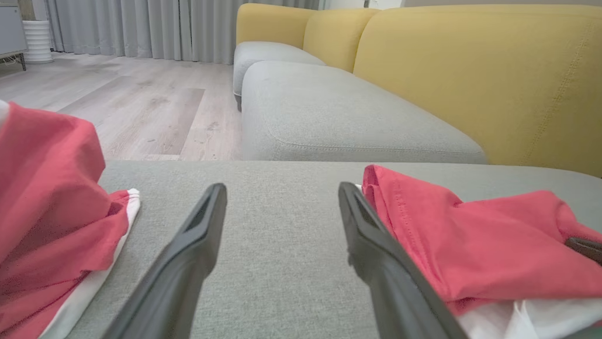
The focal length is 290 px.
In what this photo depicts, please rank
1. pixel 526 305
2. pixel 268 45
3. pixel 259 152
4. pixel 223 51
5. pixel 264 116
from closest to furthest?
pixel 526 305 → pixel 259 152 → pixel 264 116 → pixel 268 45 → pixel 223 51

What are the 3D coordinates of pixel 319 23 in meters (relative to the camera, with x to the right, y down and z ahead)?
(0.136, -1.099, 2.147)

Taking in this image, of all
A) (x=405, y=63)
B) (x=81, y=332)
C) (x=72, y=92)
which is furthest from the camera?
(x=72, y=92)

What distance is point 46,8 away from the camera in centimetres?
265.1

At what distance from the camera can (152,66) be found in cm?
267.0

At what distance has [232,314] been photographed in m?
0.183

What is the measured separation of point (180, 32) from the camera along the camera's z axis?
10.042ft

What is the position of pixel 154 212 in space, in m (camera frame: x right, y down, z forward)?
(-0.138, 0.041, 0.259)

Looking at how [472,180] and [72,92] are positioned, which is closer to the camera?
[472,180]

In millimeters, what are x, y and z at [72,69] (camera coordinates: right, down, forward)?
(-1923, -847, 2228)

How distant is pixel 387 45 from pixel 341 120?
31.47 inches

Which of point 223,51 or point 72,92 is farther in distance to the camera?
point 223,51

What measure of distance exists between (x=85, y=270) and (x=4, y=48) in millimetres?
2677

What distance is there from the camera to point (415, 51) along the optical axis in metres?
1.075

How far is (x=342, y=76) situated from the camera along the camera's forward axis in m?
1.244

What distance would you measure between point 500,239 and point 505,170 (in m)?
0.326

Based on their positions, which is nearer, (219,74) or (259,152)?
(259,152)

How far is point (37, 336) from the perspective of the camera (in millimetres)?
137

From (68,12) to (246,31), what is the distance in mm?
1985

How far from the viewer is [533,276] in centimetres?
19.7

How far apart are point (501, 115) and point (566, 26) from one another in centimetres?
21.7

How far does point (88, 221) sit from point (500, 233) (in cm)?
30.0

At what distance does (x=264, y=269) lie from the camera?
21.8 cm
